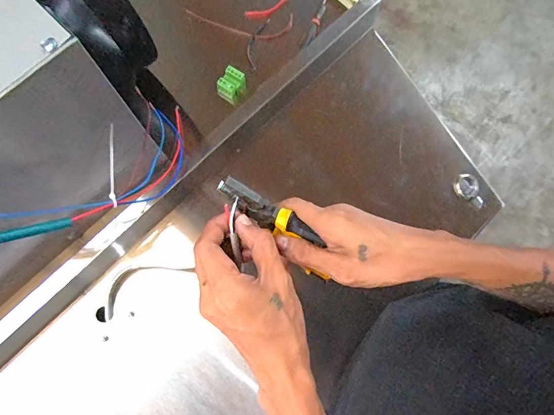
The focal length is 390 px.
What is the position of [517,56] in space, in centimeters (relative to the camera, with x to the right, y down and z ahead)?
(98.4, -62.0, 159.1)

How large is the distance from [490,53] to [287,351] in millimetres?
1726

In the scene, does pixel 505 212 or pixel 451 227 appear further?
pixel 505 212

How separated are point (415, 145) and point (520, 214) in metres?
1.124

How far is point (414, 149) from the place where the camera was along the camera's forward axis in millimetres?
560

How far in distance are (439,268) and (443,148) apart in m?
0.306

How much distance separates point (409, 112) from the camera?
0.553 metres

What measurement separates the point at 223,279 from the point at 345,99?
335mm

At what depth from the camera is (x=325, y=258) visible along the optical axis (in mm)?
339

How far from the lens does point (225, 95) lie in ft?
1.553

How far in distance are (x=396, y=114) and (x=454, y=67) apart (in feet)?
4.092

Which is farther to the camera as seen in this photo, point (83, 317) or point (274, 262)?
point (83, 317)

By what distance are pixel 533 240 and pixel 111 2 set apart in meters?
1.546

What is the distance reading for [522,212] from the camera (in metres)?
1.434

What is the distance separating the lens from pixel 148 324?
47.2 centimetres

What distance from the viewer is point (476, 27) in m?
1.614

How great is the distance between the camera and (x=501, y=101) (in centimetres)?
153.5

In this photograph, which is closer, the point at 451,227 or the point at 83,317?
the point at 83,317

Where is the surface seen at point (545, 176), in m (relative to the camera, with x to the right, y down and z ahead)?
(1.003, -0.114, 1.450)

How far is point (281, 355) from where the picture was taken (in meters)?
0.299

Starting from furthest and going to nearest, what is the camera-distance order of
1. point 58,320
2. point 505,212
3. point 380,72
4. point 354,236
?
point 505,212 > point 380,72 > point 58,320 > point 354,236

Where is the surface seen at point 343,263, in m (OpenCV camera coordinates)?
(0.057, 0.048, 0.333)

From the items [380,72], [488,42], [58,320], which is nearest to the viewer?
[58,320]
